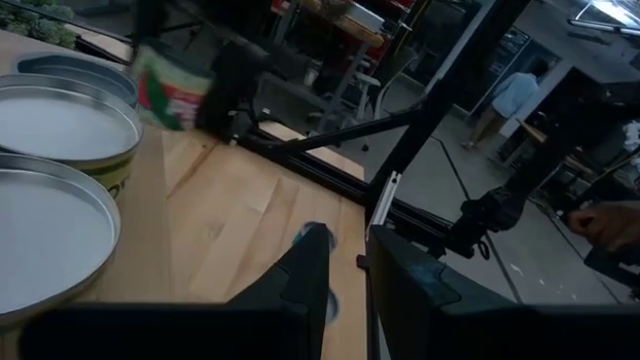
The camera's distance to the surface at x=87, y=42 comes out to 68.9 cm.
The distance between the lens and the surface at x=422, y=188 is 311.8 cm.
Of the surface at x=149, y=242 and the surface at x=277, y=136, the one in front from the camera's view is the surface at x=149, y=242.
